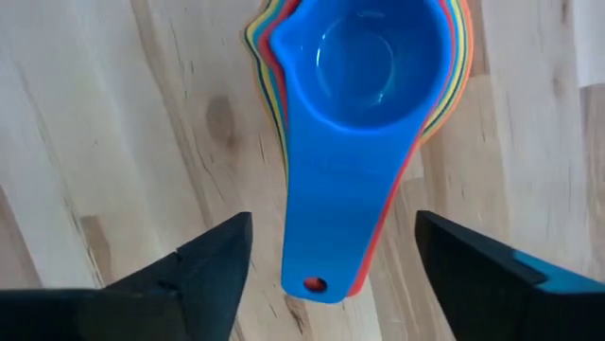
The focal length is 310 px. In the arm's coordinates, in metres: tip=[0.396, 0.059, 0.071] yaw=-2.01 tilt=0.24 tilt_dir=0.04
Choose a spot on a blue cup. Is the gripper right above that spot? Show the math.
Blue cup: pixel (362, 50)
Where the gripper would land: (337, 218)
Gap right in the picture ≈ 0.007 m
Gap up in the picture ≈ 0.060 m
Picture right, in the arm's axes = (cos(yaw), sin(yaw)) = (cos(-2.01), sin(-2.01)) = (-0.425, -0.905)
Picture up, in the arm's axes = (-sin(yaw), cos(yaw)) = (0.905, -0.425)
Move = gap right × picture right + gap up × picture up = 0.007 × (-0.425, -0.905) + 0.060 × (0.905, -0.425) = (0.051, -0.032) m
New position = tip + move = (0.396, 0.059) + (0.051, -0.032) = (0.447, 0.027) m
Distance to move = √(0.051² + (-0.032)²) = 0.060 m
Lined up (within 0.02 m)? 0.060 ≥ 0.02, so no
